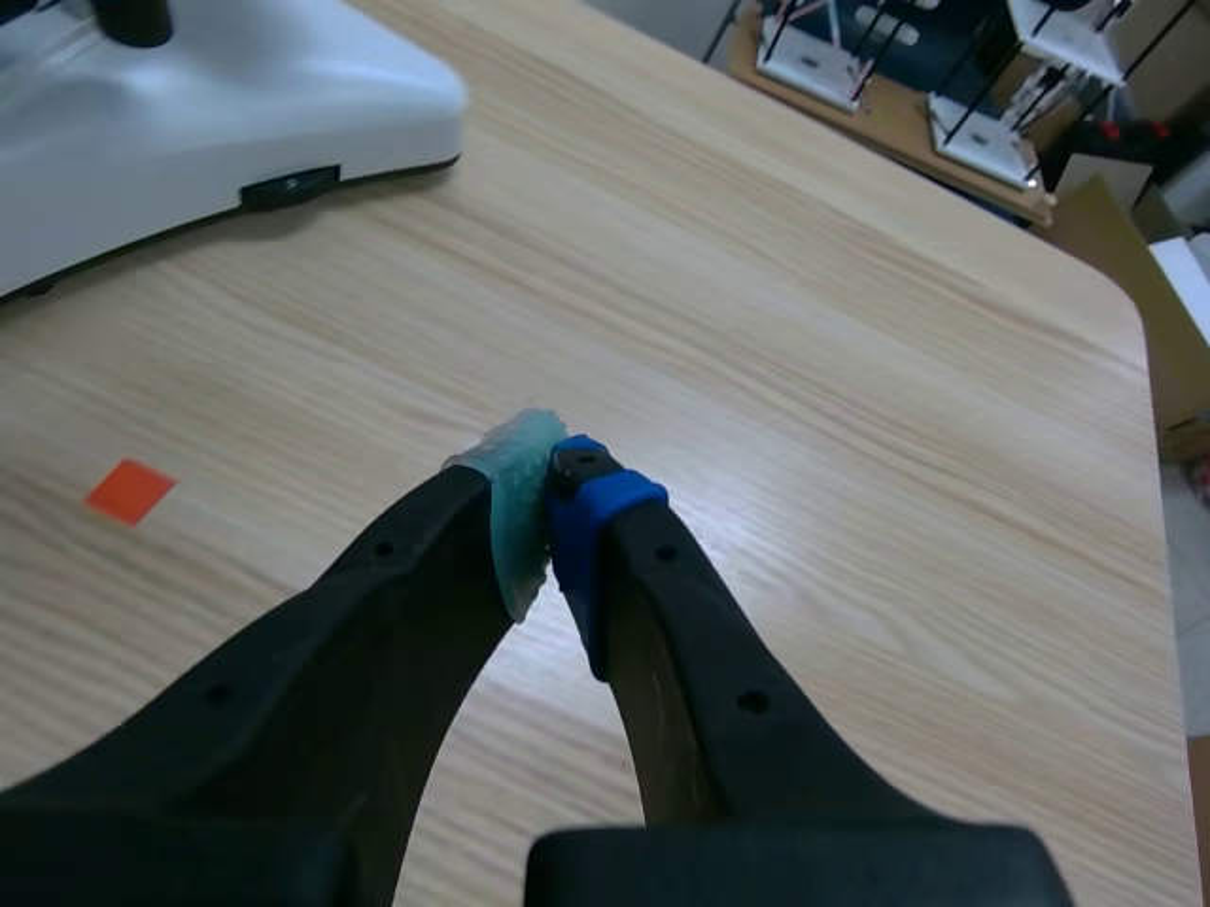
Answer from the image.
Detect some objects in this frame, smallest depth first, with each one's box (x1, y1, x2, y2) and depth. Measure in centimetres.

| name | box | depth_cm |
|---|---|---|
| white robot base | [0, 0, 467, 299] | 24.4 |
| orange square sticker | [85, 459, 178, 525] | 24.4 |
| white robot base | [756, 15, 860, 111] | 108.9 |
| white robot base | [926, 94, 1032, 189] | 112.5 |
| cardboard box | [1034, 178, 1210, 461] | 160.6 |

